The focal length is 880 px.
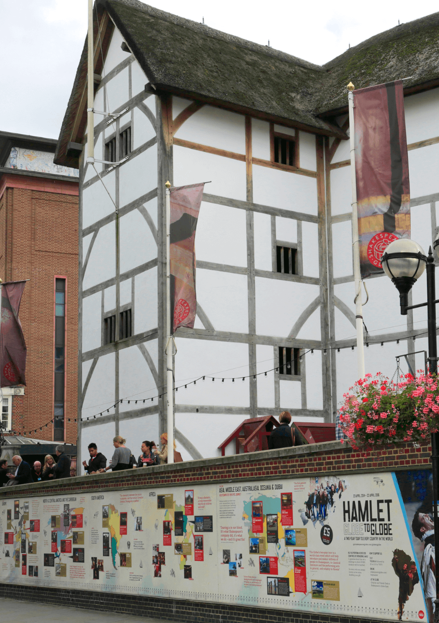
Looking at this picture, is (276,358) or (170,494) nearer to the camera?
(170,494)

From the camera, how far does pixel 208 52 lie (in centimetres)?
2468

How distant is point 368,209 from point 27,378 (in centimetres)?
3401

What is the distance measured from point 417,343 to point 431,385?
14199 mm

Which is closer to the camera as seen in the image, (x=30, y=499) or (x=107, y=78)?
(x=30, y=499)

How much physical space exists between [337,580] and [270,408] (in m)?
12.1

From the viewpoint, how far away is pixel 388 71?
2430 cm

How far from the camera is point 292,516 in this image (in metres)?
11.2

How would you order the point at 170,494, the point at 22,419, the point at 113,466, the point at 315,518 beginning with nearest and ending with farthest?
the point at 315,518, the point at 170,494, the point at 113,466, the point at 22,419

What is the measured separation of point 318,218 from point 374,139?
954cm

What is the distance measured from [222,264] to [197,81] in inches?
187

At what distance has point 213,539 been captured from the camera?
12443 mm

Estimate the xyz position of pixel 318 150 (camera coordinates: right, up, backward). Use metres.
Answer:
(2.79, 4.56, -24.91)

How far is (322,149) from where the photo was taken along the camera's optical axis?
2497cm

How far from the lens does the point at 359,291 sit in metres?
14.8

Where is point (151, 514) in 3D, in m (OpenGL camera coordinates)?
(-1.07, -3.17, -13.76)

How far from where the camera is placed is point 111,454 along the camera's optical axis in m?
23.6

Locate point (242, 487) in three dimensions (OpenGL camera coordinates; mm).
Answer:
(317, -2407, -12004)

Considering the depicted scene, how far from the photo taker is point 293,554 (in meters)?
11.1

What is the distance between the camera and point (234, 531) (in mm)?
12078

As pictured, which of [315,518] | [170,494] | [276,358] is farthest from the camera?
[276,358]

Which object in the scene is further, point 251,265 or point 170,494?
point 251,265

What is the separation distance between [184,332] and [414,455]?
12.2 meters
